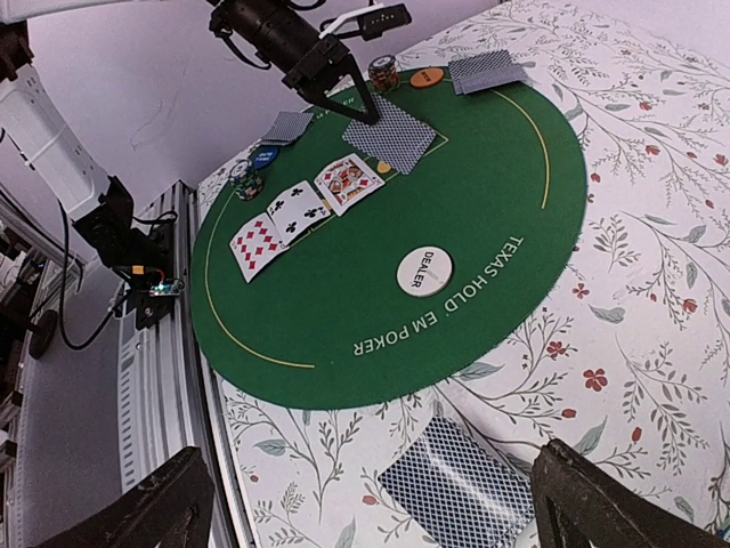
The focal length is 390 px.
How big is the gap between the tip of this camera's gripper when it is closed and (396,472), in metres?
0.155

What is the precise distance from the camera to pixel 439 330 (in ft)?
0.949

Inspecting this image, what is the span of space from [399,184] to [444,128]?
0.093 m

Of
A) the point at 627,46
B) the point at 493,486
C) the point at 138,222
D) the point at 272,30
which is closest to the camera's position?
the point at 493,486

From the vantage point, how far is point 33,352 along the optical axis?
0.579 metres

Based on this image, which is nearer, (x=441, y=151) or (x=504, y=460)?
(x=504, y=460)

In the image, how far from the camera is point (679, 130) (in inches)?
11.22

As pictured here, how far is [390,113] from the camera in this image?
0.405 meters

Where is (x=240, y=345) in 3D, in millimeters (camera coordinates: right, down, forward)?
(-125, 72, 364)

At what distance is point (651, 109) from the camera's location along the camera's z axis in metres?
0.313

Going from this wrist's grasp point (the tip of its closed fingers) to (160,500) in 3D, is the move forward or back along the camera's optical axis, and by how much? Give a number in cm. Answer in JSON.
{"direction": "back", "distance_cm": 2.5}

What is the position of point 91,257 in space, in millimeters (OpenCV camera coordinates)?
(-570, -30, 668)

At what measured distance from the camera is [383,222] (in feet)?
1.226

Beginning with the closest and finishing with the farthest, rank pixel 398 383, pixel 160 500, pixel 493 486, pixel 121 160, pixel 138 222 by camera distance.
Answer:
pixel 160 500, pixel 493 486, pixel 398 383, pixel 121 160, pixel 138 222

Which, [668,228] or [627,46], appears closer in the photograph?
[668,228]

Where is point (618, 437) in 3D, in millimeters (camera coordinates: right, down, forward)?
(159, 104, 194)

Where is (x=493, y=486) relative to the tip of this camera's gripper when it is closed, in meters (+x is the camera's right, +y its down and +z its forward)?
(0.072, 0.072, 0.101)

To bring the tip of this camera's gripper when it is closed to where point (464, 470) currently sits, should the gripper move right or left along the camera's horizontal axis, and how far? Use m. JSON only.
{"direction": "right", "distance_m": 0.057}

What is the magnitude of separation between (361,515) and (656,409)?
8.32 inches

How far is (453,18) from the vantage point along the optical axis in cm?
62.3

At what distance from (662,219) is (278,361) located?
35.2cm

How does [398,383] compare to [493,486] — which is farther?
[398,383]

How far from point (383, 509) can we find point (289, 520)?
78 mm

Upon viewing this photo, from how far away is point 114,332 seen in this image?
481mm

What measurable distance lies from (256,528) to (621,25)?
0.749 metres

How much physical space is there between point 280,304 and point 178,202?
0.359 metres

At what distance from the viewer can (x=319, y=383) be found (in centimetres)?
30.6
